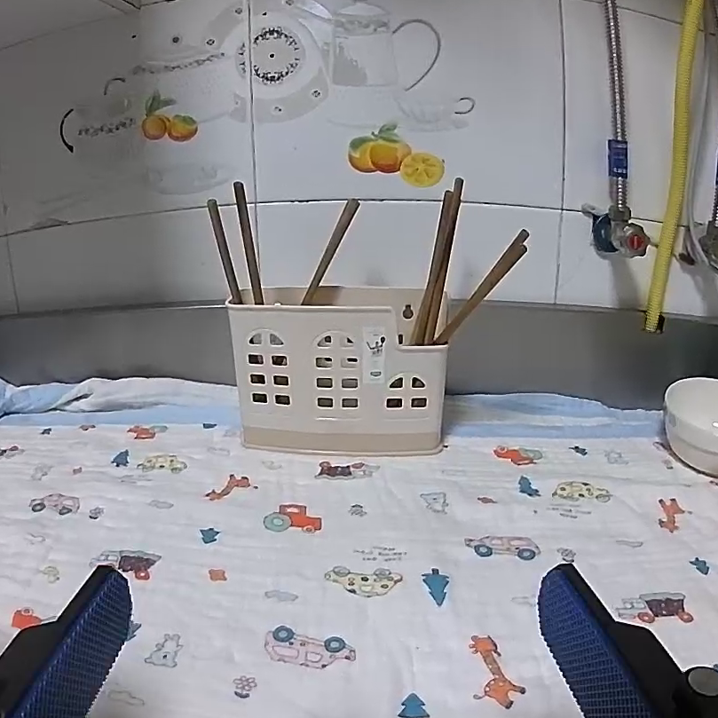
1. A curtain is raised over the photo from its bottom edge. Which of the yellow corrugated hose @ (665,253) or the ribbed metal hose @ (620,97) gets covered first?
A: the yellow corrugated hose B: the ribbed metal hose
A
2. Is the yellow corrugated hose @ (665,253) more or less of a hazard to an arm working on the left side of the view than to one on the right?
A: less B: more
A
